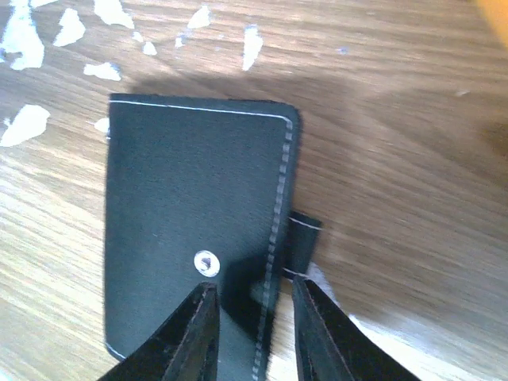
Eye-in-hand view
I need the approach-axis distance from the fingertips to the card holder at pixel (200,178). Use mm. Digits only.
22

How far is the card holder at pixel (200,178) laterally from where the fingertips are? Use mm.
18 left

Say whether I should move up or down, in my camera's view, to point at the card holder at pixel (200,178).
up

